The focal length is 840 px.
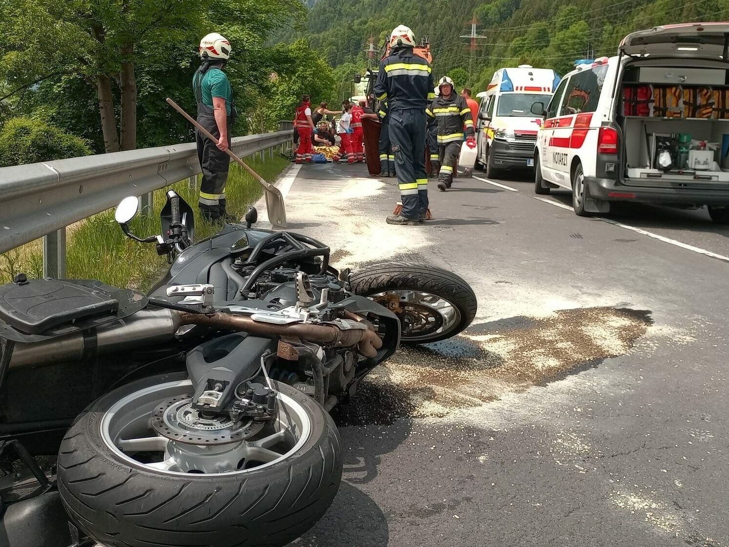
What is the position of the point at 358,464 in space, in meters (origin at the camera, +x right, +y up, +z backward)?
(-0.02, -0.71, -3.11)

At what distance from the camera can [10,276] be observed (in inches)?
187

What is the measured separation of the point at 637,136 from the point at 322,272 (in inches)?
332

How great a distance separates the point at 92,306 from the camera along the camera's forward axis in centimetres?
230

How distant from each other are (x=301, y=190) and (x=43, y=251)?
9072mm

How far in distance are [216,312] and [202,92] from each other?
21.3 feet

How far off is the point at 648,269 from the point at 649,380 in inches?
122

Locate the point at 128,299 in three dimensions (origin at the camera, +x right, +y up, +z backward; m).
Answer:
(-0.71, -0.08, -2.52)

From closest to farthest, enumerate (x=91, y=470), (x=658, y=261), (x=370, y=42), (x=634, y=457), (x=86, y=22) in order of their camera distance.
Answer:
(x=91, y=470)
(x=634, y=457)
(x=658, y=261)
(x=86, y=22)
(x=370, y=42)

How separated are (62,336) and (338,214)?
802 centimetres

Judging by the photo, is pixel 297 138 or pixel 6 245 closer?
pixel 6 245

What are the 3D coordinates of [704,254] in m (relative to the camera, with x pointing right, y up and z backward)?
(3.21, 0.18, -7.87)

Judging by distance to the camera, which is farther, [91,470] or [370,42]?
[370,42]

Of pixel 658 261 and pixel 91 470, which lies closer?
pixel 91 470

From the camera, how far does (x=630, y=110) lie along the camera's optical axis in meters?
10.6

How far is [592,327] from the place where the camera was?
5138mm

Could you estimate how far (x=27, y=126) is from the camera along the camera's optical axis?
22.7 m

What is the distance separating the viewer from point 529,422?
3.57m

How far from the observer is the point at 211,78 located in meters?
8.47

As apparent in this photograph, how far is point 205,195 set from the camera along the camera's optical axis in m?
8.51

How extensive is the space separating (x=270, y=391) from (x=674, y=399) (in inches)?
92.5

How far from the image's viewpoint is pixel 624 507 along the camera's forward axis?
283 cm

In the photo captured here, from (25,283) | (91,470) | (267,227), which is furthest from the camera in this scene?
(267,227)
